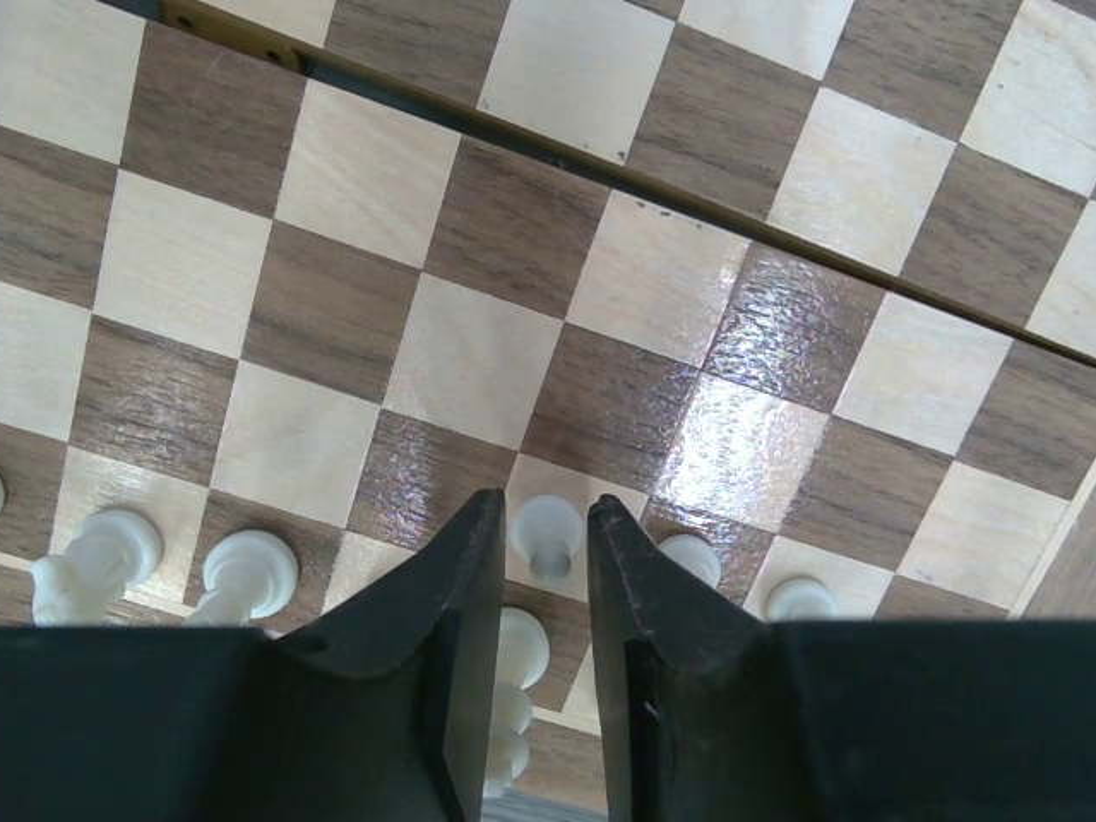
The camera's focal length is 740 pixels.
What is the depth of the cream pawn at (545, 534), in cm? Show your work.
Real size ~ 1.8 cm
Endpoints: (529, 570), (562, 498)
Size in pixels = sqrt((562 - 529)**2 + (570 - 498)**2) = 79 px
Depth = focal length * real size / size in pixels = 740 * 1.8 / 79 = 16.9 cm
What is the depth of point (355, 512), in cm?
16.3
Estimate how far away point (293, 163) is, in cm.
14.3
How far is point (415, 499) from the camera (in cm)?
16.2
